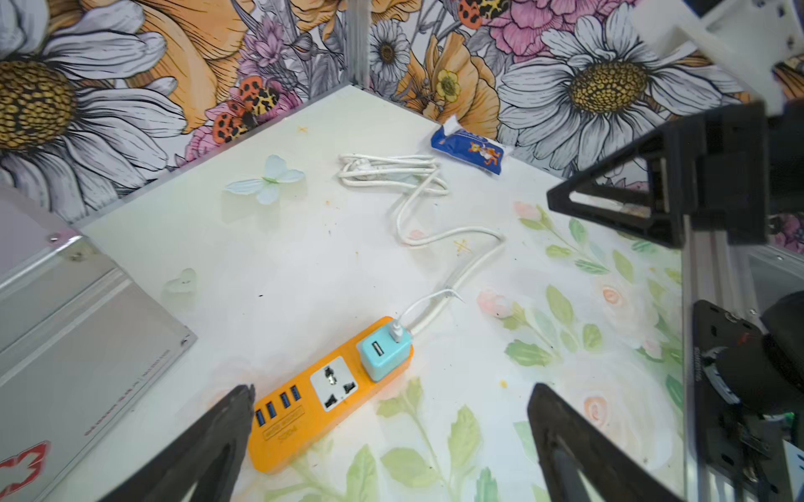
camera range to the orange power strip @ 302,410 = 24.4 centimeters
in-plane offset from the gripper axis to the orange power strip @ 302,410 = Left by 7.8 centimeters, down by 14.3 centimeters
